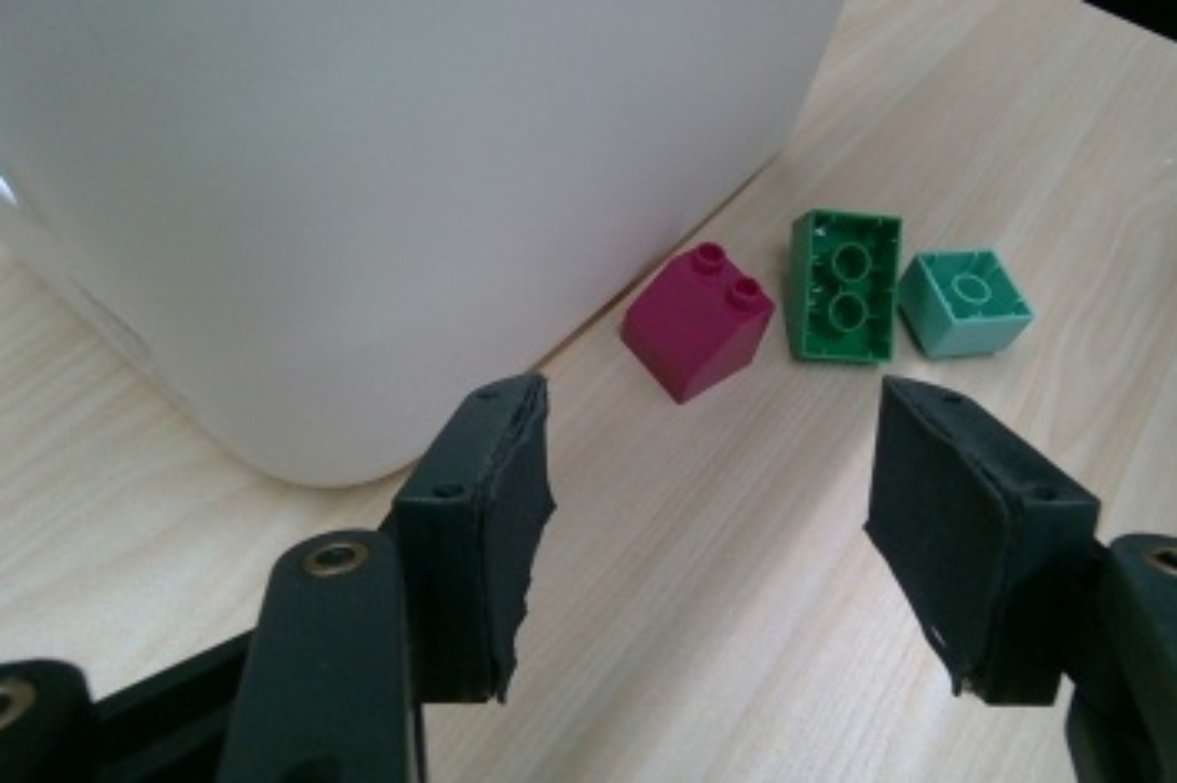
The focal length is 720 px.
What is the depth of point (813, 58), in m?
0.257
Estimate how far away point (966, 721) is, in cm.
18.4
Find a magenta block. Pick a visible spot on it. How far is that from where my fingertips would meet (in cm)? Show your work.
Where the fingertips would meet: pixel (713, 446), depth ≈ 11.4 cm
Magenta block: pixel (697, 313), depth ≈ 21.5 cm
Ahead = object depth - fingertip depth = 21.5 - 11.4 = 10.1 cm
Right of the fingertips ≈ 0.4 cm
Down from the fingertips ≈ -3.3 cm
Distance = √(ahead² + right² + down²) = √(10.1² + 0.4² + (-3.3)²) = 10.6 cm
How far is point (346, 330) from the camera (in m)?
0.141
